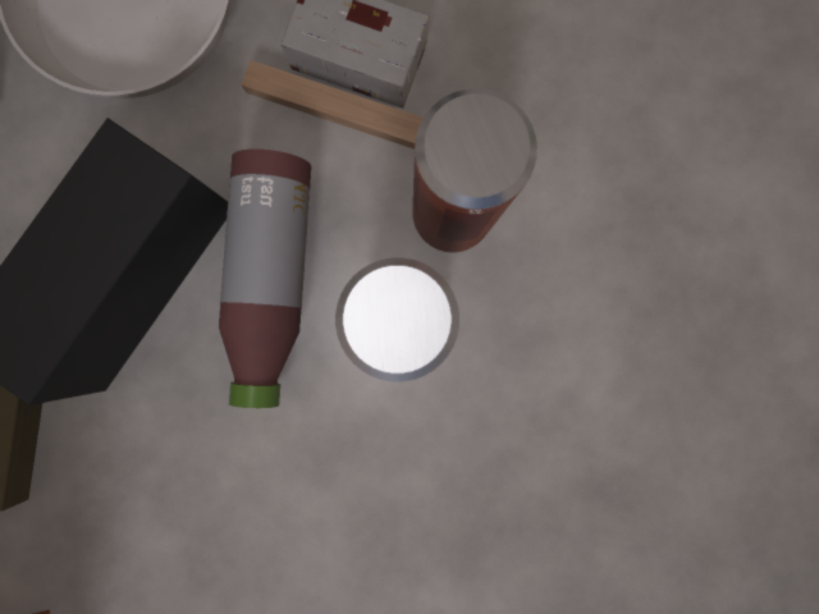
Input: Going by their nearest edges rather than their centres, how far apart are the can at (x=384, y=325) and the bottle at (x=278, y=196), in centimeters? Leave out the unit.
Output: 3.6
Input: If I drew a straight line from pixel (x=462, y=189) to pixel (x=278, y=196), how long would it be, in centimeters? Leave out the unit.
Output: 13.4
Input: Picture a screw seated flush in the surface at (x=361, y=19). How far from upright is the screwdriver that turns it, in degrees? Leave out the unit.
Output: 0
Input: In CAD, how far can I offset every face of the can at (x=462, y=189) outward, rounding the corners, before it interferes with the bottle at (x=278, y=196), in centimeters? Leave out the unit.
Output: 6.5
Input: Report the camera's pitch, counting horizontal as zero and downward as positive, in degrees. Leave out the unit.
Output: 87
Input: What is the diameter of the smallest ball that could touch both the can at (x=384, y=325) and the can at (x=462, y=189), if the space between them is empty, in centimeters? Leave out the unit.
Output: 2.8
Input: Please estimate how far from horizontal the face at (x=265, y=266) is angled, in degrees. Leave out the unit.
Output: 16
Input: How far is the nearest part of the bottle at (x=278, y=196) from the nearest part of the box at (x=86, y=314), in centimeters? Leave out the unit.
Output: 0.4
